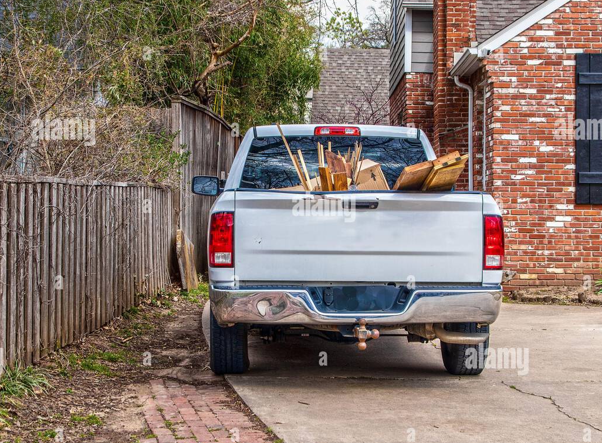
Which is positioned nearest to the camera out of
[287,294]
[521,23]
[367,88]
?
[287,294]

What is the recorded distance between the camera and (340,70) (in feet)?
108

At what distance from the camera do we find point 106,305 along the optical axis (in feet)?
26.3

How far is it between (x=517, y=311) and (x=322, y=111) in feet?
65.7

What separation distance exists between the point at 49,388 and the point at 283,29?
1434 cm

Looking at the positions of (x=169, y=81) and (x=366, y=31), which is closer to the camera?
(x=366, y=31)

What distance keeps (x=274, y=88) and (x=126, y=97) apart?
999 cm

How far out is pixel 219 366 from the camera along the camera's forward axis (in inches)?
245

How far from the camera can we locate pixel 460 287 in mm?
5465

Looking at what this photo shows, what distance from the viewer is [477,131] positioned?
12453mm

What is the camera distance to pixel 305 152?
6755 millimetres

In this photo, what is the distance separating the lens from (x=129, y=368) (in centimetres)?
671

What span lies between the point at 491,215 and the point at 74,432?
3165mm

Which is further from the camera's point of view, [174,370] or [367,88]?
[367,88]

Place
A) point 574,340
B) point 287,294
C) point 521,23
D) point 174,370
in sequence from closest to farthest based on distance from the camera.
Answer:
point 287,294 < point 174,370 < point 574,340 < point 521,23

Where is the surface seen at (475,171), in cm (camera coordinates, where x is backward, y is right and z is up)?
(-1243, 285, 82)

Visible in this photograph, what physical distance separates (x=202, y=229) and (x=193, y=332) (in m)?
5.37

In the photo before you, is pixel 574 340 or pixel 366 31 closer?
pixel 366 31

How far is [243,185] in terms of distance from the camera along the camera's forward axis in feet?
21.5

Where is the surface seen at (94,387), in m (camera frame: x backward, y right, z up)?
(-5.95, -1.59, -1.28)

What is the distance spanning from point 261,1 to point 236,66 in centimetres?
1032

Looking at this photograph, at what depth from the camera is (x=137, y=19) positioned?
484 inches

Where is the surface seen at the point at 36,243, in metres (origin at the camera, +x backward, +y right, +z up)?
(-5.97, -2.04, -0.17)
